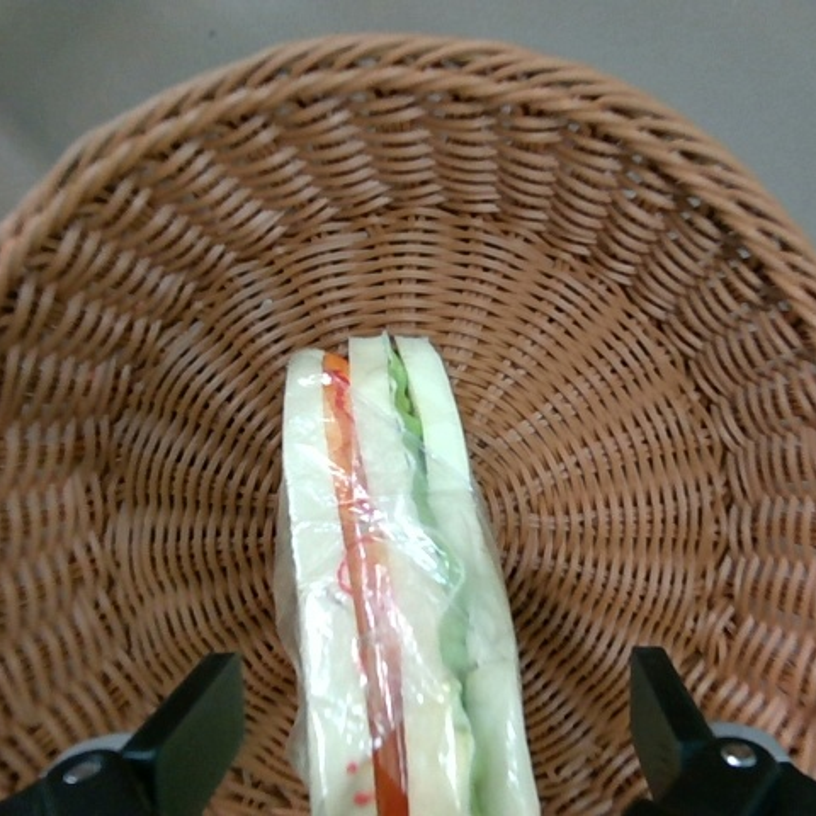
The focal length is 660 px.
**Question:** At which pixel can you see the basket, and how far away, in inches? If it isn't there, say "NOT_FOUND".
**Answer:** (697, 339), 9 inches

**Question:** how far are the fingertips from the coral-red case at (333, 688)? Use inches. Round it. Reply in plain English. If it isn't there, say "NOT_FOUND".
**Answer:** NOT_FOUND

**Question:** Locate the sandwich and estimate the distance from the camera (inches). If it isn't there, say "NOT_FOUND".
**Answer:** (400, 595), 6 inches

